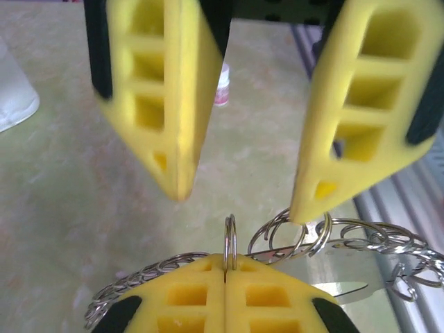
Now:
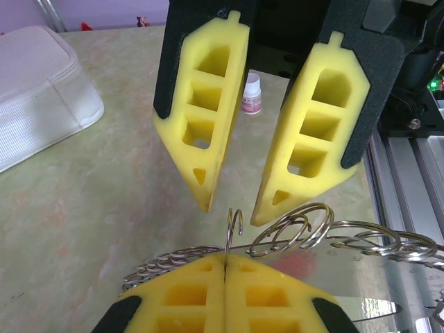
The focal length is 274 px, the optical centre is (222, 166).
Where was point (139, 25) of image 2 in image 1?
[65, 1]
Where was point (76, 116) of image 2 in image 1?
[4, 110]
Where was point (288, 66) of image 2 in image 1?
moved
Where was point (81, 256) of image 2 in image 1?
[43, 285]
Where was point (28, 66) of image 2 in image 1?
out of view
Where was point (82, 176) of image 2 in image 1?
[25, 184]
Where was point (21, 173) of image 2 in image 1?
out of view
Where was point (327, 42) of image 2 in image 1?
moved
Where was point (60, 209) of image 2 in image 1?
[0, 229]
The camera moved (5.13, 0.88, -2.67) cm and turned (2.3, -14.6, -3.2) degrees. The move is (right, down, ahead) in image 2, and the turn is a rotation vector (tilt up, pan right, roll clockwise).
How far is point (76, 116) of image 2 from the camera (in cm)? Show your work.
In image 1: (4, 110)
Lens distortion: small
With the camera's turn undone = (4, 110) rotated by (-2.3, 14.6, 3.2) degrees = (104, 120)
Disparity in x = 104 - 76 = 28 px
Pixels from centre = 104 - 222 = -118 px
Depth = (focal length * move right - pixels from centre * move ahead) / disparity = (274 * 5.13 - (-118) * (-2.67)) / 28 = (1405.62 - 315.06) / 28 = 1090.56 / 28 = 38.9 cm
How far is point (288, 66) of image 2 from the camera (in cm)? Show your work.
In image 1: it moved, so can't triangulate
Depth ~ 12.8 cm
